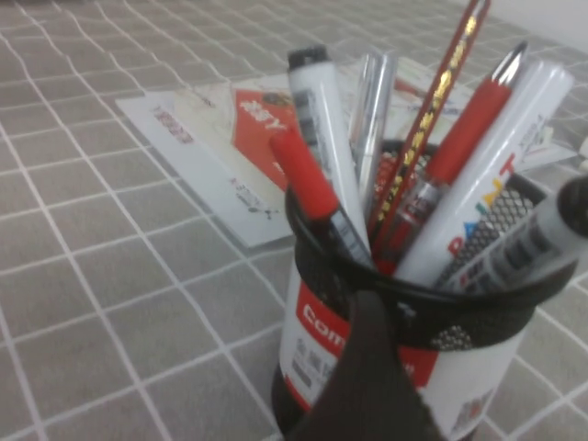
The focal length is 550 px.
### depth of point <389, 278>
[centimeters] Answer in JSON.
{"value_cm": 14.8}

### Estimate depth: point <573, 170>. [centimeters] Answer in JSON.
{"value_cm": 42.9}

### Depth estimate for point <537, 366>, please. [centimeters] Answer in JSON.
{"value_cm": 25.9}

